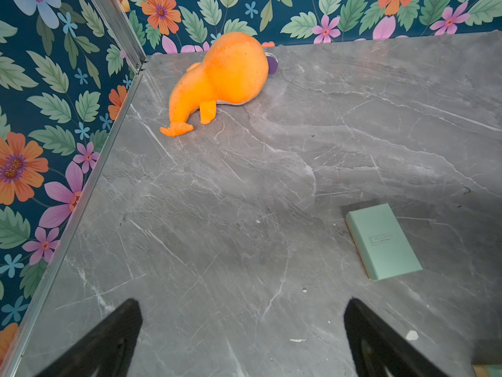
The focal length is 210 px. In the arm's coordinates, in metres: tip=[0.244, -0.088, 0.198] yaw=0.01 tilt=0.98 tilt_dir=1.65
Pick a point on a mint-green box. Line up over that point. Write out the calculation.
Mint-green box: at (388, 257)
Spot straight below the gripper: (261, 313)
Gap right in the picture ≈ 0.156 m
Gap up in the picture ≈ 0.055 m
Picture right, in the arm's axes = (cos(yaw), sin(yaw)) = (cos(0.01), sin(0.01)) = (1.000, 0.010)
Picture up, in the arm's axes = (-sin(yaw), cos(yaw)) = (-0.010, 1.000)
Move = gap right · picture right + gap up · picture up = 0.156 · (1.000, 0.010) + 0.055 · (-0.010, 1.000) = (0.155, 0.057) m
Target = tip + move = (0.244, -0.088) + (0.155, 0.057) = (0.399, -0.031) m
Distance to move = √(0.155² + 0.057²) = 0.165 m
Already lined up (within 0.02 m)? 0.165 ≥ 0.02, so no
